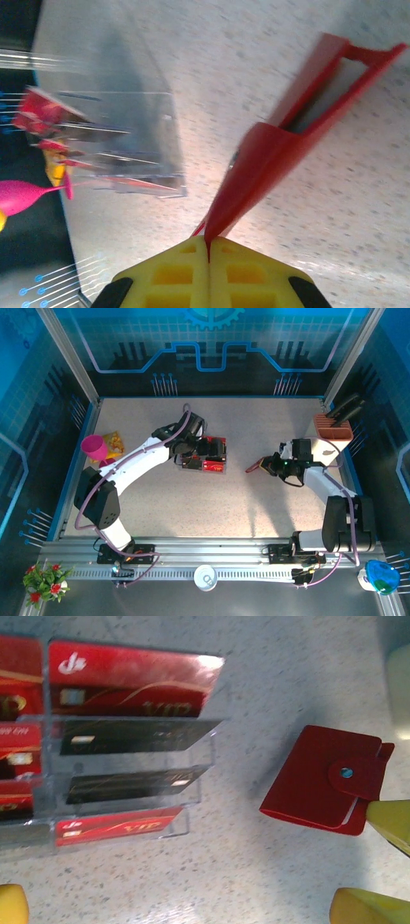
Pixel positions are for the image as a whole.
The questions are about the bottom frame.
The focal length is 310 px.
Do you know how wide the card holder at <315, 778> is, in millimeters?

82

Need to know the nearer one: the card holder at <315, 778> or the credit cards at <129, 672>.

credit cards

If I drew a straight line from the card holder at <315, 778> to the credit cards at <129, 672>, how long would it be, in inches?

7.9

